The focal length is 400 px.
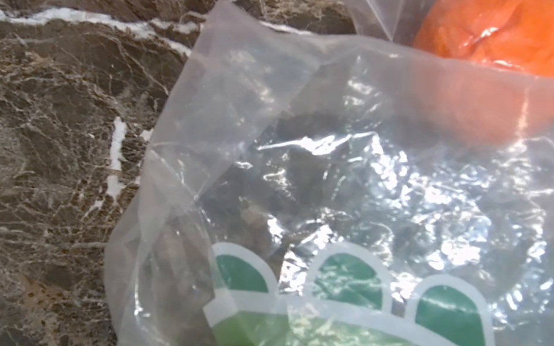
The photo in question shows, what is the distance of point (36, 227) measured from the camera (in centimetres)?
16.6

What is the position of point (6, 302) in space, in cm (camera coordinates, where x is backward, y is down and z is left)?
(-15.5, 5.2, 11.6)

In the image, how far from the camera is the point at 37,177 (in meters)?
0.172

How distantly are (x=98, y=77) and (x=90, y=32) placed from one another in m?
0.026

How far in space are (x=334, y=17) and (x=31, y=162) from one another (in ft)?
0.597

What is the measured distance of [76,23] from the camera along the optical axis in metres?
0.200

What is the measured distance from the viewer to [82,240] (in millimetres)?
169

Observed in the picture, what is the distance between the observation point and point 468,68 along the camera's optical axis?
0.188 meters

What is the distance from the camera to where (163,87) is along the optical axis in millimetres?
201

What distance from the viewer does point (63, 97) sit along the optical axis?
18.6 centimetres

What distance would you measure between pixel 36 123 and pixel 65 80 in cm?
2.5

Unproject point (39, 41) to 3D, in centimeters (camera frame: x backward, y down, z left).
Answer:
(-19.2, -6.4, 12.4)

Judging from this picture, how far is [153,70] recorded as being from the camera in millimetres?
202

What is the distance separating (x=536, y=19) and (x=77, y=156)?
0.210 metres

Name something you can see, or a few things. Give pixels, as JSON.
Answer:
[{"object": "zip-top bag", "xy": [368, 206]}]
